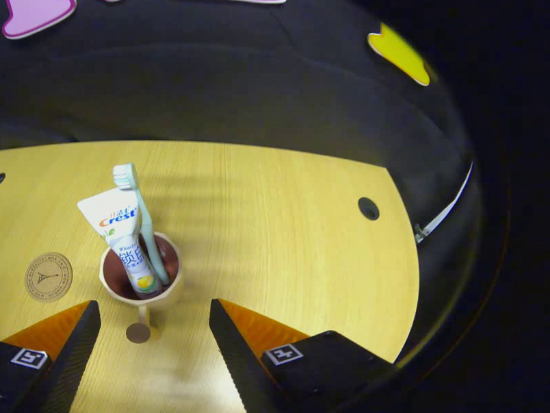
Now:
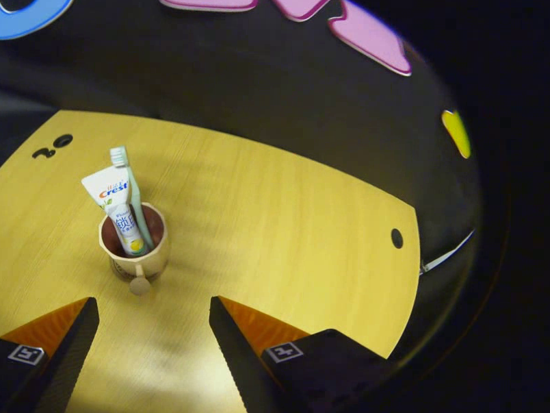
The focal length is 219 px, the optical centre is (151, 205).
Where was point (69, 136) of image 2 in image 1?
[3, 174]
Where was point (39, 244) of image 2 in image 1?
out of view
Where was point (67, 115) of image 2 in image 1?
[4, 154]
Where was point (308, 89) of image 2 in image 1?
[187, 65]
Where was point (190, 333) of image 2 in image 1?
[107, 352]
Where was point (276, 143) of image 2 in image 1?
[189, 137]
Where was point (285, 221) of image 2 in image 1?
[204, 219]
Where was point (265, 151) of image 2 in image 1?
[180, 148]
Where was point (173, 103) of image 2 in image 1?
[76, 124]
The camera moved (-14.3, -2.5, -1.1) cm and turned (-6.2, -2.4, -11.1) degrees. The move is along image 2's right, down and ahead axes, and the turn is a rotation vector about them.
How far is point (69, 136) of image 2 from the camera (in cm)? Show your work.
Same point in image 1: (3, 174)
Lens distortion: too large to triangulate
Depth ≈ 52.0 cm
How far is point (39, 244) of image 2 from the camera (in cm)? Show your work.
Same point in image 1: out of view, so can't triangulate
Depth ≈ 36.3 cm
